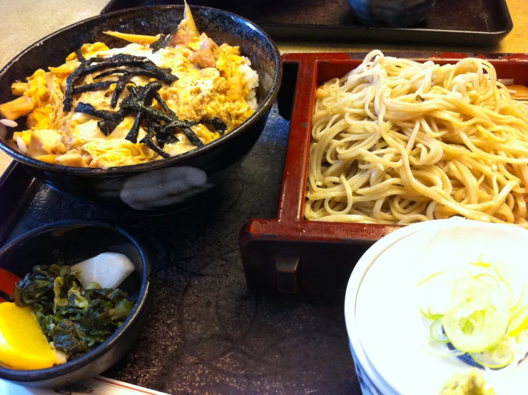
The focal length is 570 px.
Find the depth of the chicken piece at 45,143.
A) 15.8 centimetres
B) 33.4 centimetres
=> B
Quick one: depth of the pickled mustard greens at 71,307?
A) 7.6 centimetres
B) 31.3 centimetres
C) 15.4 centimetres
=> B
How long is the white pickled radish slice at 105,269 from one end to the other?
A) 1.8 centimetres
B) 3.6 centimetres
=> B
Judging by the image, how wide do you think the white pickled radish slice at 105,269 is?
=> 2.0 centimetres.
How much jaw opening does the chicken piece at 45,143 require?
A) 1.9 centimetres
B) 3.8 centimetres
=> A
